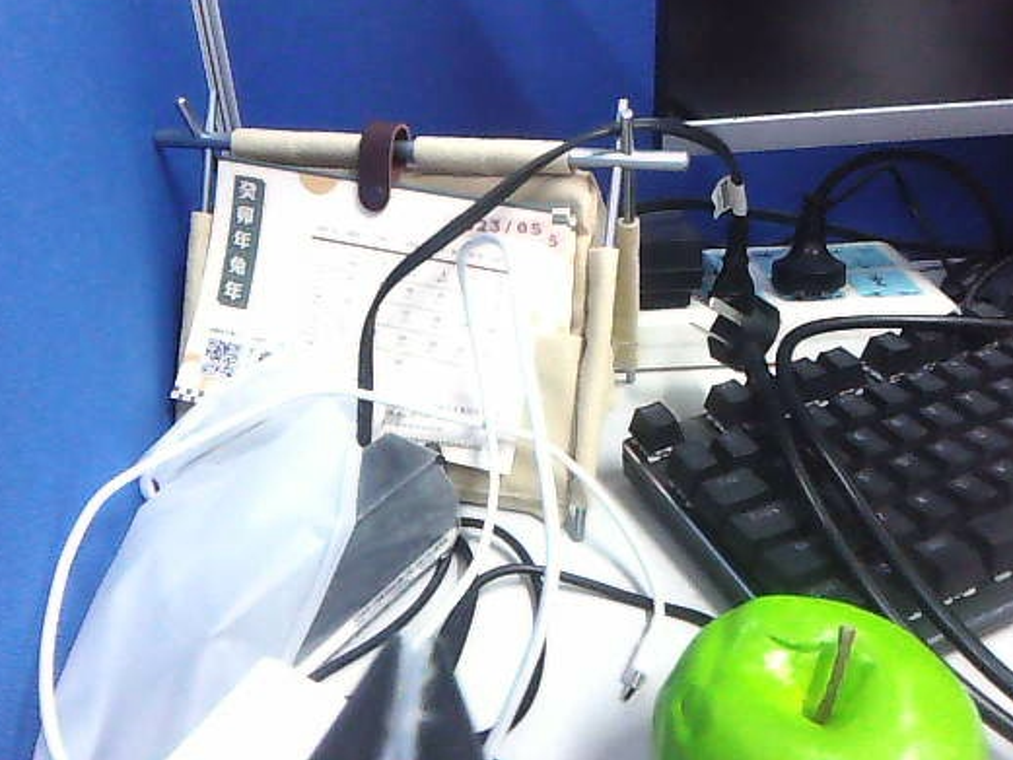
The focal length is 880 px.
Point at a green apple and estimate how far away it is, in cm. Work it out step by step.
Position in the image: (792, 679)
Edge pixels: (669, 679), (957, 679)
Apparent size = 957 - 669 = 288 px
Actual size: about 6.8 cm
Depth = focal length * actual size / apparent size = 880 * 6.8 / 288 = 20.8 cm
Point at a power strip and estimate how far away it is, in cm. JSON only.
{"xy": [883, 284], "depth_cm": 48.9}
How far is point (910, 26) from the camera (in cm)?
38.4
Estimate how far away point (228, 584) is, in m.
0.283
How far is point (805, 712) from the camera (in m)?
0.214
